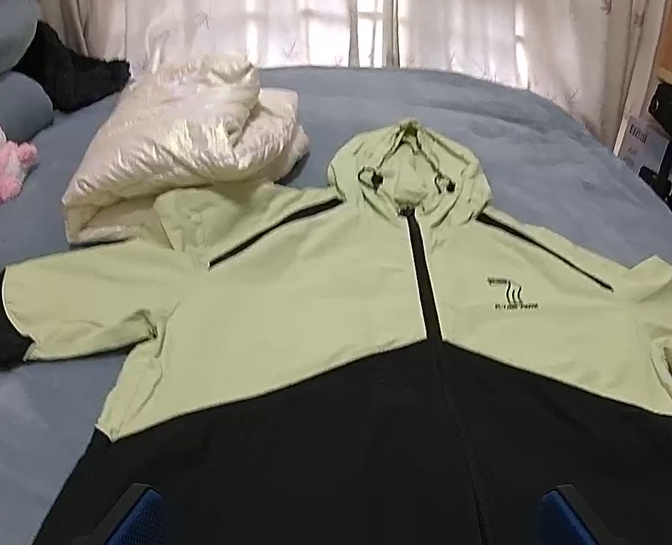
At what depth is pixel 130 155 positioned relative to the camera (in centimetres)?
48.4

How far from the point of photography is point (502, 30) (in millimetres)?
1249

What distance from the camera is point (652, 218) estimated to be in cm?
67.3

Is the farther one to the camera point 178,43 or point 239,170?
point 178,43

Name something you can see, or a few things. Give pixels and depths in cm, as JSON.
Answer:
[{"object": "folded cream puffer jacket", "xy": [183, 141], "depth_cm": 48.9}, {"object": "large hooded jacket", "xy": [350, 322], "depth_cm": 40.9}]

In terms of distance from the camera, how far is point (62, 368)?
351mm

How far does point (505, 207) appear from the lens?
0.626 metres

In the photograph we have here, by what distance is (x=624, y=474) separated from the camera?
0.268 meters

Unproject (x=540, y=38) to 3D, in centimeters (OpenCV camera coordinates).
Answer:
(64.4, -80.6, 122.4)

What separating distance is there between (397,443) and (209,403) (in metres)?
0.145

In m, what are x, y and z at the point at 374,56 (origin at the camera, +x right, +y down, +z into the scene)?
(0.117, -0.718, 1.350)

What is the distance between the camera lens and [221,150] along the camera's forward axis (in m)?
0.489

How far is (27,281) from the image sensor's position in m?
0.458

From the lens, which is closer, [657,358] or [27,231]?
[657,358]

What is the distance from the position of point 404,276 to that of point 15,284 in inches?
18.29

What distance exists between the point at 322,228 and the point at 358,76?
0.861m

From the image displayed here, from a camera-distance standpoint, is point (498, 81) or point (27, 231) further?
point (498, 81)

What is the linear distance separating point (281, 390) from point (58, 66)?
129.4 centimetres
